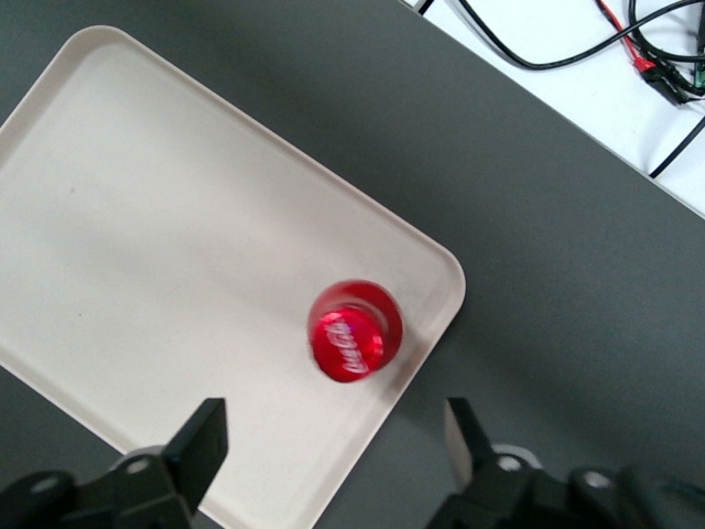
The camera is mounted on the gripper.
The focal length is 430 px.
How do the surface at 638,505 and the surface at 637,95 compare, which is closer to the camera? Measured from the camera, the closer of the surface at 638,505 and the surface at 637,95 is the surface at 638,505.
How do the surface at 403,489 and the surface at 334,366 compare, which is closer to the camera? Measured from the camera, the closer of the surface at 403,489 and the surface at 334,366 is the surface at 334,366.
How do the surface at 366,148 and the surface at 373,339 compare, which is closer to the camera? Measured from the camera, the closer of the surface at 366,148 and the surface at 373,339 is the surface at 373,339.
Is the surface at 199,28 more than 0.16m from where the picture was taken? Yes
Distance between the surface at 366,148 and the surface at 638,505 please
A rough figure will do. The Euclidean distance from the surface at 366,148 to the surface at 638,505 measures 0.30m.
